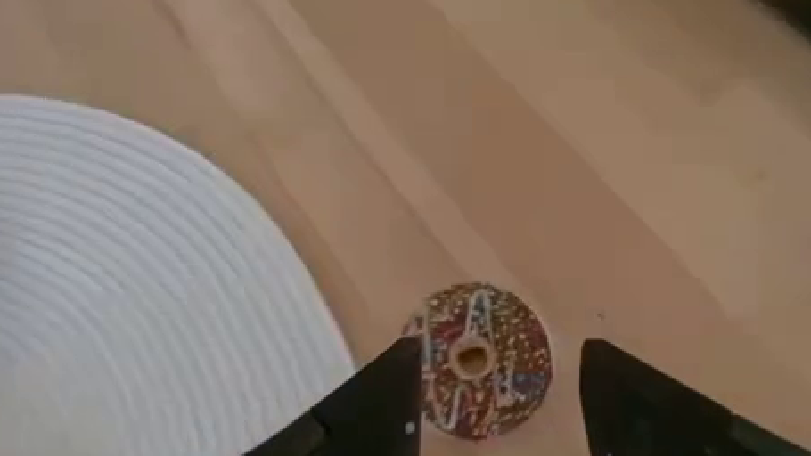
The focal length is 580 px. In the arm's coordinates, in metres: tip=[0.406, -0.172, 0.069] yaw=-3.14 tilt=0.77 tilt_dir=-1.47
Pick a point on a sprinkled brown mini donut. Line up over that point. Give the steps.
Sprinkled brown mini donut: at (480, 383)
Going straight down, the gripper lands at: (500, 433)
Error right in the image ≈ -0.005 m
Error up in the image ≈ 0.014 m
Image right, in the arm's axes = (cos(yaw), sin(yaw)) = (cos(-3.14), sin(-3.14)) = (-1.000, -0.002)
Image up, in the arm's axes = (-sin(yaw), cos(yaw)) = (0.002, -1.000)
Move = error right × image right + error up × image up = -0.005 × (-1.000, -0.002) + 0.014 × (0.002, -1.000) = (0.005, -0.014) m
New position = tip + move = (0.406, -0.172) + (0.005, -0.014) = (0.411, -0.186) m
Length of the move = √(0.005² + (-0.014)²) = 0.015 m
Lined up already (within 0.02 m)? 0.015 < 0.02, so yes
